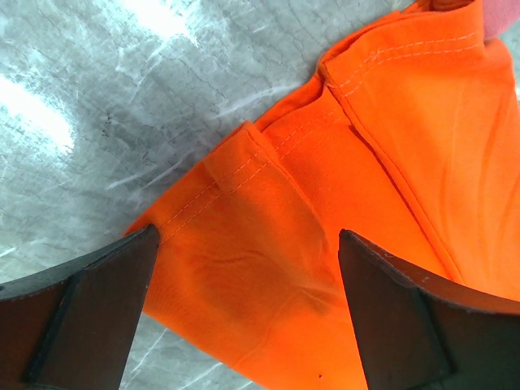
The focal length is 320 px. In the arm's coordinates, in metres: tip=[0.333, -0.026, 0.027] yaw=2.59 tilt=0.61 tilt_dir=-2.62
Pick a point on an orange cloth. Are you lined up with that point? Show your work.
Orange cloth: pixel (394, 149)
Spot straight below the gripper: (239, 224)
Error right in the image ≈ 0.083 m
Error up in the image ≈ 0.035 m
Image right, in the arm's axes = (cos(yaw), sin(yaw)) = (cos(2.59), sin(2.59)) = (-0.852, 0.524)
Image up, in the arm's axes = (-sin(yaw), cos(yaw)) = (-0.524, -0.852)
Move = error right · image right + error up · image up = 0.083 · (-0.852, 0.524) + 0.035 · (-0.524, -0.852) = (-0.089, 0.014) m
New position = tip + move = (0.333, -0.026) + (-0.089, 0.014) = (0.244, -0.012) m
Length of the move = √((-0.089)² + 0.014²) = 0.090 m
Lined up (within 0.02 m)? 0.090 ≥ 0.02, so no
